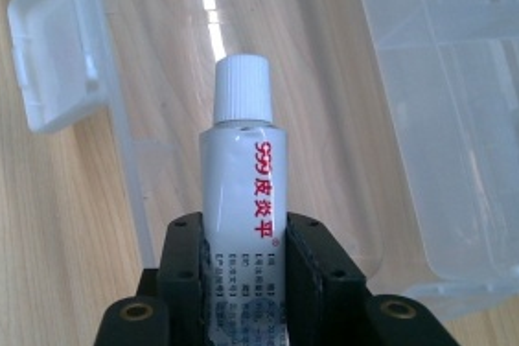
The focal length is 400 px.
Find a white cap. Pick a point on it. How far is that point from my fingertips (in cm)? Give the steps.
Where the fingertips would meet: pixel (240, 240), depth ≈ 11.2 cm
White cap: pixel (243, 87), depth ≈ 9.8 cm
Forward = object depth − fingertip depth = 9.8 − 11.2 = -1.4 cm
Right of the fingertips ≈ 0.0 cm
Down from the fingertips ≈ -3.8 cm
Total distance = √(forward² + right² + down²) = √((-1.4)² + 0.0² + (-3.8)²) = 4.0 cm
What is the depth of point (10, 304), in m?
0.229
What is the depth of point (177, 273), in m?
0.077
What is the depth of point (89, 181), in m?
0.248
